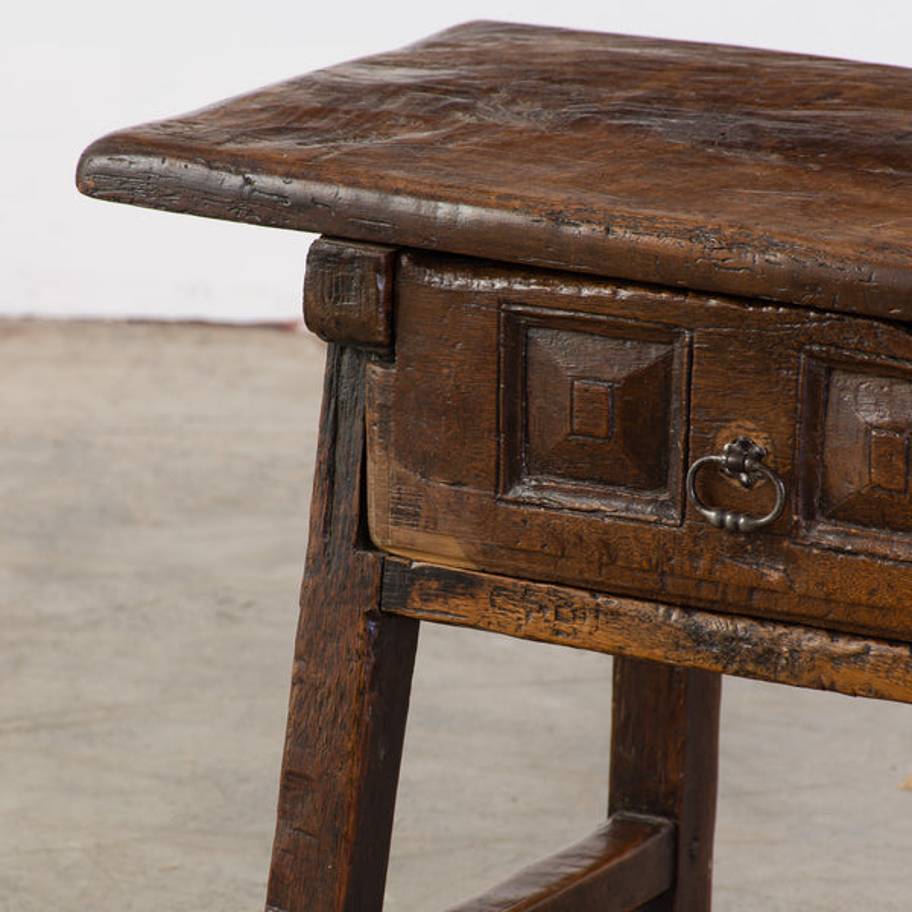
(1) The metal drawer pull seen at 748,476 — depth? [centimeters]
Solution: 170.8
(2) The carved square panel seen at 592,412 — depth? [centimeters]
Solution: 174.2
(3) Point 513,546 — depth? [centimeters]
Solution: 179.3
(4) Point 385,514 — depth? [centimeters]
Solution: 183.3
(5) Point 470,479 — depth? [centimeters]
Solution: 179.0
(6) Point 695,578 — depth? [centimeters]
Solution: 174.7
